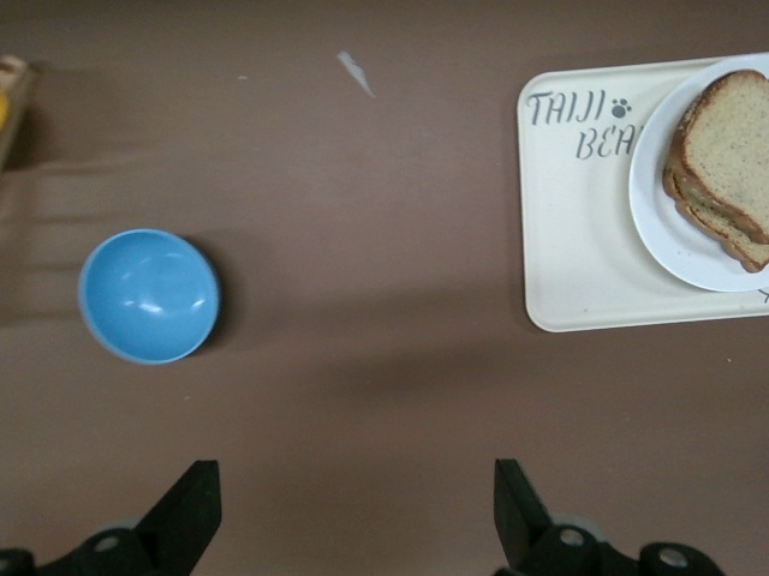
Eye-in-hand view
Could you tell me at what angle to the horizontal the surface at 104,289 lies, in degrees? 52°
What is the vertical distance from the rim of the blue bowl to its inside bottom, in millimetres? 40 millimetres
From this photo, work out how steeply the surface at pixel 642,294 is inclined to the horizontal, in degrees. 1°
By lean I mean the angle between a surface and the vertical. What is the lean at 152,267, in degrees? 71°
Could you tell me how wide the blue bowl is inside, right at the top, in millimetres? 119 millimetres
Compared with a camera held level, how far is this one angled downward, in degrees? 82°
